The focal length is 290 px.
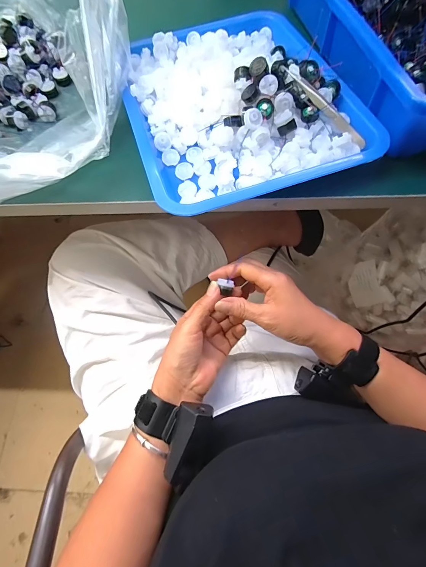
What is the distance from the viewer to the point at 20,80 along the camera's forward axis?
40.5cm

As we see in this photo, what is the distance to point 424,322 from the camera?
58.2cm

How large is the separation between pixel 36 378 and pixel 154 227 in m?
0.976

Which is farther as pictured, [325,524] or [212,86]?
[212,86]

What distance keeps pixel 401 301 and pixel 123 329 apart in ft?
1.780

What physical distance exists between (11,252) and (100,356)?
112.2 cm

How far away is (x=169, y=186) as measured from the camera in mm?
331

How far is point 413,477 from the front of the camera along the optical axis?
220mm

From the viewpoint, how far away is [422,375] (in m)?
0.307

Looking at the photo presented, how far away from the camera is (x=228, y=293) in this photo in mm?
328

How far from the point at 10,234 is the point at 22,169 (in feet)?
3.892

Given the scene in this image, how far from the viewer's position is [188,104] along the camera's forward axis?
35.7 cm

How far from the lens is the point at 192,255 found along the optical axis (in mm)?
497

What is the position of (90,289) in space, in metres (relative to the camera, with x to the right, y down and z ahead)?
(-0.179, 0.008, 0.419)

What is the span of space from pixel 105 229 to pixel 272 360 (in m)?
0.328

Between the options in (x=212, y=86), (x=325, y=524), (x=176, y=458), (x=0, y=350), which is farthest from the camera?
(x=0, y=350)

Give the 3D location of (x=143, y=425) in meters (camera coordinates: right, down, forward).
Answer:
(-0.070, 0.142, 0.288)

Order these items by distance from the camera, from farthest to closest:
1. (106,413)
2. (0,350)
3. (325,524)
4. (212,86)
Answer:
(0,350) → (106,413) → (212,86) → (325,524)

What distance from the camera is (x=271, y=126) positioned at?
0.330 m

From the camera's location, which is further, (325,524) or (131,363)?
(131,363)

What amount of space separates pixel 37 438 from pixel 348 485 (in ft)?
3.373

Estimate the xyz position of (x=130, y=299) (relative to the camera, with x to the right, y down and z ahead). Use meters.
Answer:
(-0.125, 0.025, 0.435)

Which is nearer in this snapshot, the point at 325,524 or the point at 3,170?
the point at 325,524
